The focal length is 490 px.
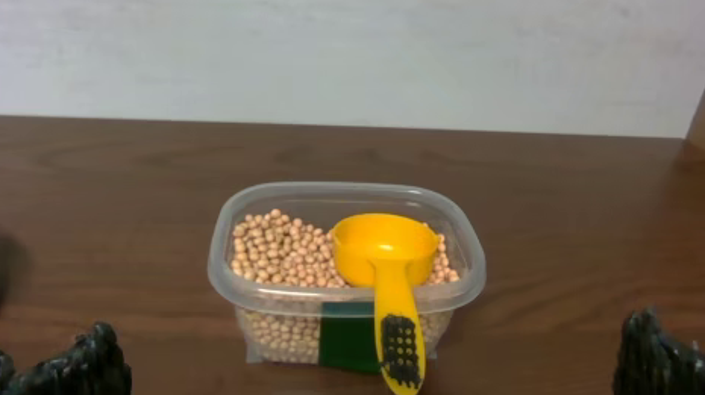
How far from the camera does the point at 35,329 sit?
0.32 m

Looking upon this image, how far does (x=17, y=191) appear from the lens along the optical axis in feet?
1.51

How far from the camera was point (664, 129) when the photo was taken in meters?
0.68

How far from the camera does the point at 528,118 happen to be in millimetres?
653

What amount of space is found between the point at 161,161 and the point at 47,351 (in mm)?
257

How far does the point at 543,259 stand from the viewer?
0.41m

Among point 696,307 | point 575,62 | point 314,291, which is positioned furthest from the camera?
point 575,62

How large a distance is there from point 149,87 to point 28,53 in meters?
0.13

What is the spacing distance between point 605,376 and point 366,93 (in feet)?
1.36

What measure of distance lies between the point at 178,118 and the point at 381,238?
1.267 feet

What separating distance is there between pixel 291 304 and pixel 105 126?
44.9 cm

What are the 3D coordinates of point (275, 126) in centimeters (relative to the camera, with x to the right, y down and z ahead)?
(-9.6, -8.9, 61.5)

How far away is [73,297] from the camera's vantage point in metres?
0.34

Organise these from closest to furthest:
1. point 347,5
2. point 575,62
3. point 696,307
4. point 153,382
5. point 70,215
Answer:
point 153,382 < point 696,307 < point 70,215 < point 347,5 < point 575,62

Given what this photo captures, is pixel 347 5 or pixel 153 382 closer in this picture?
pixel 153 382

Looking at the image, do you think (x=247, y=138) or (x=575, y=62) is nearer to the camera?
(x=247, y=138)

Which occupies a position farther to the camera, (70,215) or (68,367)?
(70,215)

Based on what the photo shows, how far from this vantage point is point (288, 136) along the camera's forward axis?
0.59 m

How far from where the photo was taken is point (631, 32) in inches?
23.93

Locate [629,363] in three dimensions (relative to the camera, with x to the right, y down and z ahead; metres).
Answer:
(0.049, 0.029, 0.084)

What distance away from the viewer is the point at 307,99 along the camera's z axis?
1.995 ft

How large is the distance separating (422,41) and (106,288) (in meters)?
0.43

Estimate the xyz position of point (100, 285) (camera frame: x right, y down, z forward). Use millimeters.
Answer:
(-182, 64, 357)
